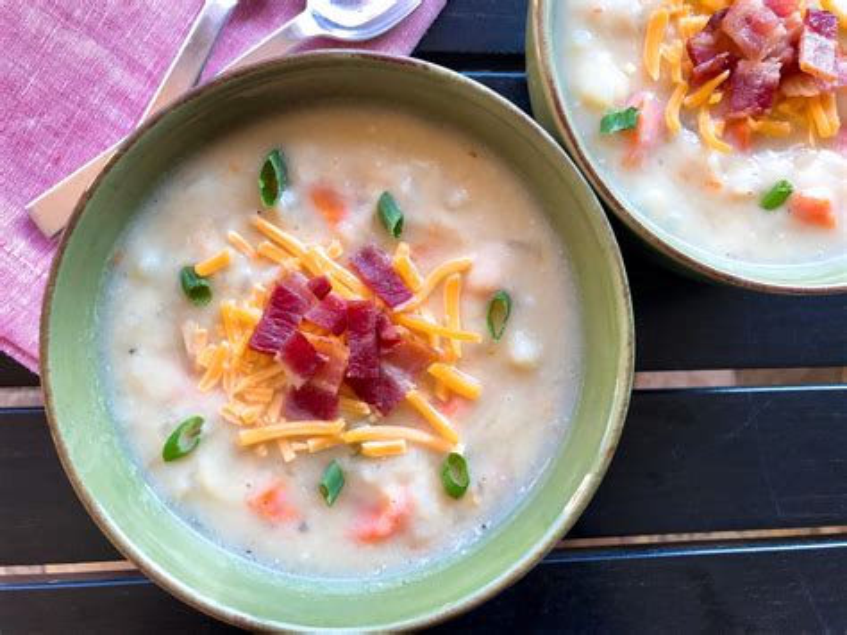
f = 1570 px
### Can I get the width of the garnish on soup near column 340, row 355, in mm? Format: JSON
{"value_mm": 80}

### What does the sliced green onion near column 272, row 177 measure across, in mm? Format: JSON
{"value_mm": 7}

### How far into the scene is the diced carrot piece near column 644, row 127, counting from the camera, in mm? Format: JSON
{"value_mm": 443}

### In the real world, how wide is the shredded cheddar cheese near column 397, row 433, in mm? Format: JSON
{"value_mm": 3}

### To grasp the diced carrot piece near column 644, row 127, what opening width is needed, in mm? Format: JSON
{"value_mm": 11}

